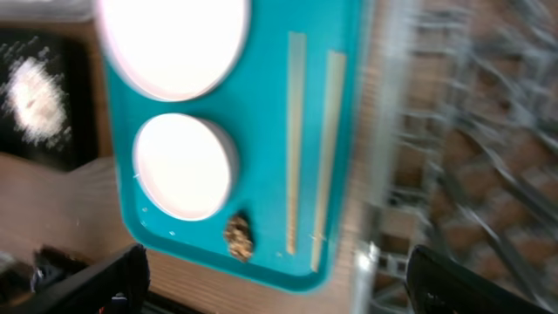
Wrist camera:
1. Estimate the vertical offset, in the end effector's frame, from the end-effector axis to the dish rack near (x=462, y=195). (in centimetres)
down 6.7cm
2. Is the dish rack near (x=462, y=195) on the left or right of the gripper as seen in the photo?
right
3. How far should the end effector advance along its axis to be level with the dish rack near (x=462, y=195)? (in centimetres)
14.5cm
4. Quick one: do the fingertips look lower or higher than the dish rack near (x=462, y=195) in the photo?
lower
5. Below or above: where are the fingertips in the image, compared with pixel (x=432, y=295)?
above
